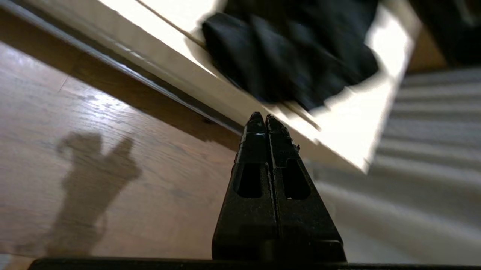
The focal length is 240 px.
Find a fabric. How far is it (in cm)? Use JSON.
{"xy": [289, 51], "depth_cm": 21.7}
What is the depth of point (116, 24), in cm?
24.5
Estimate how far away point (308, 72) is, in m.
0.232
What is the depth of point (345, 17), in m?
0.206
